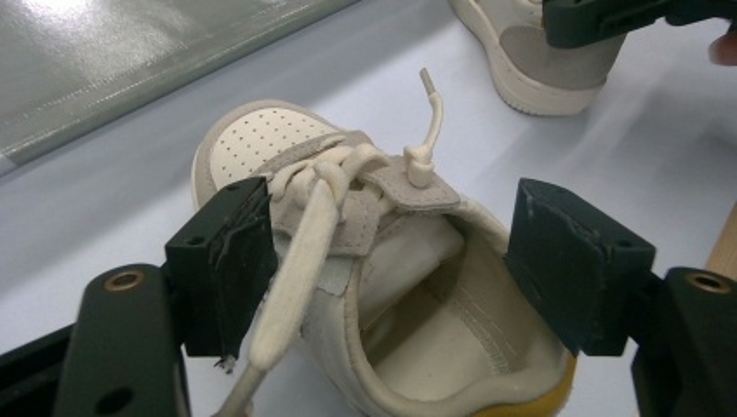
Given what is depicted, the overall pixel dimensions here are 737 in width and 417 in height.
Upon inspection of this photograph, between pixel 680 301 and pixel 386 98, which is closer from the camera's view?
pixel 680 301

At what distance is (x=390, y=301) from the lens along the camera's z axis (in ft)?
0.387

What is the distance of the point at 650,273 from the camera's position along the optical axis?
69 millimetres

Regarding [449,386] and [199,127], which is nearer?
[449,386]

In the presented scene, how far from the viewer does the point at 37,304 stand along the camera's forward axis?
14.6 cm

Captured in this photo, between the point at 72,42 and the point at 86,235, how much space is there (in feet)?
0.445

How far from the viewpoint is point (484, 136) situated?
213 mm

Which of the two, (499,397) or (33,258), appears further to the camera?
(33,258)

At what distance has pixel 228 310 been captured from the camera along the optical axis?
2.93 inches

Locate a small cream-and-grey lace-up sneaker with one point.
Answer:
(348,261)

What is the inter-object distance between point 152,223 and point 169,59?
10.8 cm

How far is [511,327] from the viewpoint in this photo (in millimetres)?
115

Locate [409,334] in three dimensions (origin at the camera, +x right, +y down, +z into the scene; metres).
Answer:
(0.016, 0.048, 0.145)

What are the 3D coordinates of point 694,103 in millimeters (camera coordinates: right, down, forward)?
(214, -69, 246)

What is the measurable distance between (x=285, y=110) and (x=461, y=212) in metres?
0.089

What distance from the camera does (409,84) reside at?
230mm

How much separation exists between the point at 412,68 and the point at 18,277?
0.223 meters

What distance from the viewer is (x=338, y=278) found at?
0.310 feet
